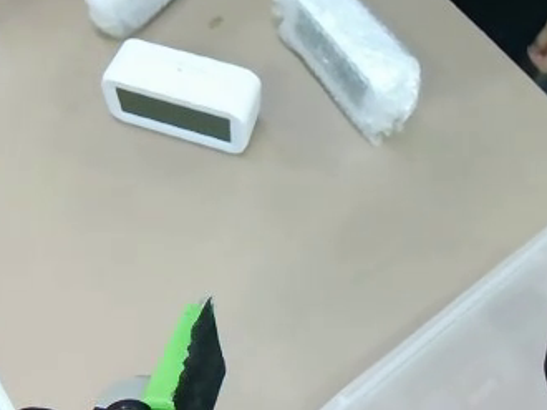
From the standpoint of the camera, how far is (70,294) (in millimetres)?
499

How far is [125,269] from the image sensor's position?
0.510 metres

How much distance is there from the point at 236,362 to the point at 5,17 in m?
0.450

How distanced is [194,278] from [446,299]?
0.216 m

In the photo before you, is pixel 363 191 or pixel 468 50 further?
pixel 468 50

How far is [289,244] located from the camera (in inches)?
20.52

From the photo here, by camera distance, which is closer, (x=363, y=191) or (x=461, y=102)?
(x=363, y=191)

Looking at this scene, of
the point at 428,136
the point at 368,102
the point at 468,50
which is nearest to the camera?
the point at 368,102

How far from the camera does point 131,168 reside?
0.546m

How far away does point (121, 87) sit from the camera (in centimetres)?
50.7

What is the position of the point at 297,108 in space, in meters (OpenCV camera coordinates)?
(0.023, -0.092, 0.576)

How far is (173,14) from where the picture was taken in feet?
2.030

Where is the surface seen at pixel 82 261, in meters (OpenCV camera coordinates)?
(-0.168, 0.051, 0.511)

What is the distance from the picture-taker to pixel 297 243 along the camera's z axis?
52.2cm

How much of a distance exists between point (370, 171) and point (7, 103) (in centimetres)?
37.0

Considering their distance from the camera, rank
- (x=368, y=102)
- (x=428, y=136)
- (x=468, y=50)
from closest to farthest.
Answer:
(x=368, y=102)
(x=428, y=136)
(x=468, y=50)

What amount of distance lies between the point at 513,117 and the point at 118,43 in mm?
417

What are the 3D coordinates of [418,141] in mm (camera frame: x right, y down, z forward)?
(139, -60, 565)

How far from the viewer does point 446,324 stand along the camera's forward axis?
39.3 centimetres

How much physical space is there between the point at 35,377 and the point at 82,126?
237 millimetres

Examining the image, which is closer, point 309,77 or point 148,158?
point 148,158

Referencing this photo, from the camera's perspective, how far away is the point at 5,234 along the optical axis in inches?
20.40

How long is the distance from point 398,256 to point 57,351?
0.305m
